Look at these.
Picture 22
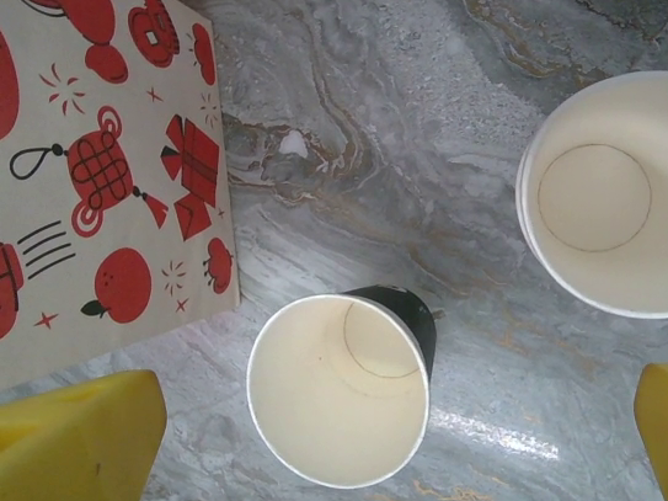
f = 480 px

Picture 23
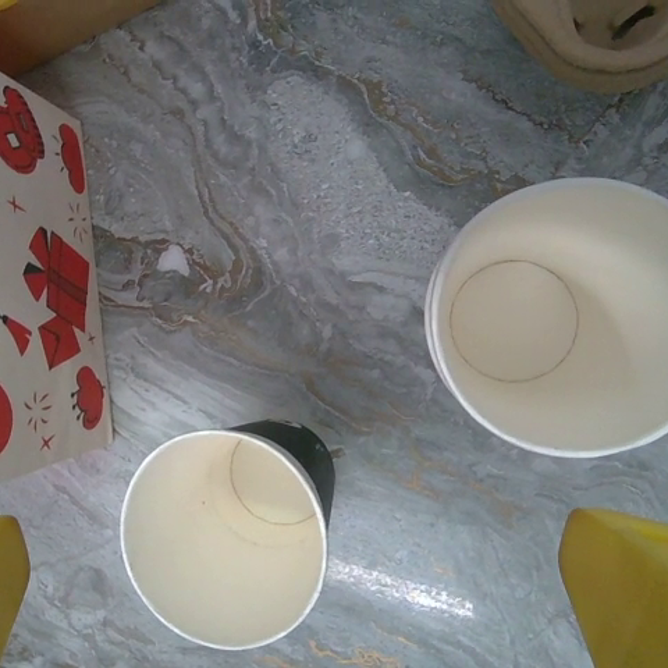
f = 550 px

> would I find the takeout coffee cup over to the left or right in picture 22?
right
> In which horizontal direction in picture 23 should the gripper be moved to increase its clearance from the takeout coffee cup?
left
